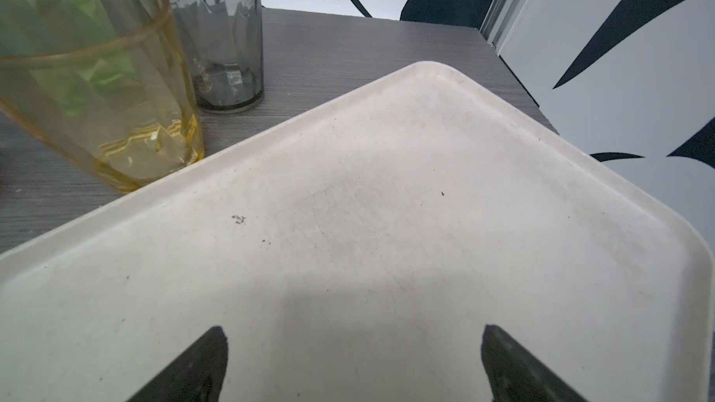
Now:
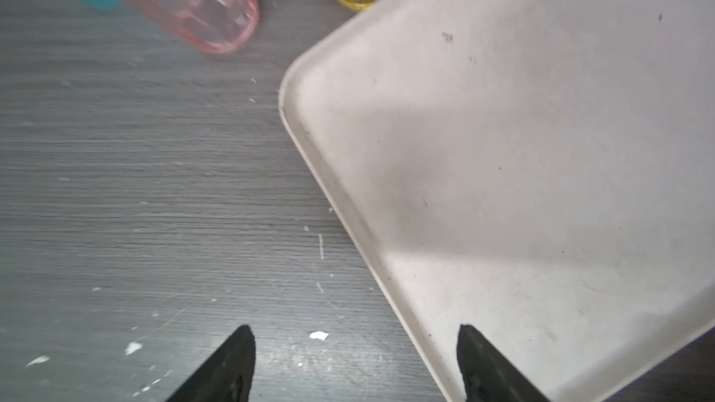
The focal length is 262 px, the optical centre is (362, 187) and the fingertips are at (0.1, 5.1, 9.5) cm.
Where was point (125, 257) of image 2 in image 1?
out of view
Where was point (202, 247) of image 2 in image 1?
out of view
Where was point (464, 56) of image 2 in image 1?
[257, 239]
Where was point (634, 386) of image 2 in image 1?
out of view
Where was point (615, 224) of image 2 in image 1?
out of view
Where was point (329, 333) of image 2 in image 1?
out of view
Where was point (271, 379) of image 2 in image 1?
out of view
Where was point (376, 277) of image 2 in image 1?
out of view
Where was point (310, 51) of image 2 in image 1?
[21, 246]
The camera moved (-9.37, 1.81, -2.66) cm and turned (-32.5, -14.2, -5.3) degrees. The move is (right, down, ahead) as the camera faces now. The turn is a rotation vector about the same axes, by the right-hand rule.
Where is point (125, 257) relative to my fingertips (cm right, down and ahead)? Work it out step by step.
Same point in image 1: out of view, so can't triangulate
Estimated depth ≈ 19.4 cm
Right of the camera ≈ -17.6 cm
Down from the camera ≈ 4.8 cm
Offset = (right, down, depth) − fingertips = (-17.6, 4.8, 19.4) − (0.1, 5.1, 9.5) = (-17.7, -0.3, 9.9) cm
Would closing now pinch that exact spot? no
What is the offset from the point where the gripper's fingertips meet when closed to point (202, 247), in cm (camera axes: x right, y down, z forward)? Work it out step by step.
Same point in image 1: out of view, so can't triangulate
Estimated depth ≈ 19.0 cm
Right of the camera ≈ -11.6 cm
Down from the camera ≈ 4.1 cm
Offset = (right, down, depth) − fingertips = (-11.6, 4.1, 19.0) − (0.1, 5.1, 9.5) = (-11.7, -1.0, 9.5) cm
Would closing now pinch that exact spot? no
